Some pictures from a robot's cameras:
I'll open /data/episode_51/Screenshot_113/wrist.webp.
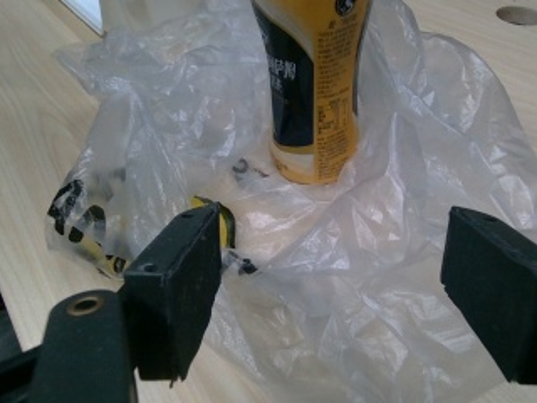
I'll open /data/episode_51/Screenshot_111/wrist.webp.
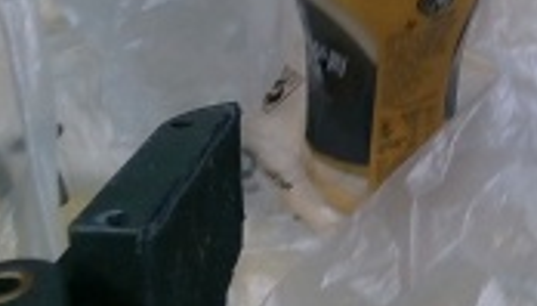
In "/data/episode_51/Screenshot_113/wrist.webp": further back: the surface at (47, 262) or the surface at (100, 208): The surface at (47, 262)
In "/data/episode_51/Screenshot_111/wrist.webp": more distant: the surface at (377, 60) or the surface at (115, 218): The surface at (377, 60)
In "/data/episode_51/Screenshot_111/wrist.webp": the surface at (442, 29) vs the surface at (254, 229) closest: The surface at (442, 29)
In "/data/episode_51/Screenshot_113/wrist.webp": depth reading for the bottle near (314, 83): 0.182 meters
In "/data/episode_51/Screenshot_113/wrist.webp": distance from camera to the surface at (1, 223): 0.246 meters
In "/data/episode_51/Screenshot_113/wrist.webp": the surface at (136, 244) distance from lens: 0.180 meters
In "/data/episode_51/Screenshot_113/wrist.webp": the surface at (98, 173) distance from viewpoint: 0.195 meters
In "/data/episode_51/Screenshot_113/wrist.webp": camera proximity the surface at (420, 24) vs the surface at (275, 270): The surface at (275, 270)
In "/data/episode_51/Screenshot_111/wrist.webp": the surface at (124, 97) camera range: 0.243 meters
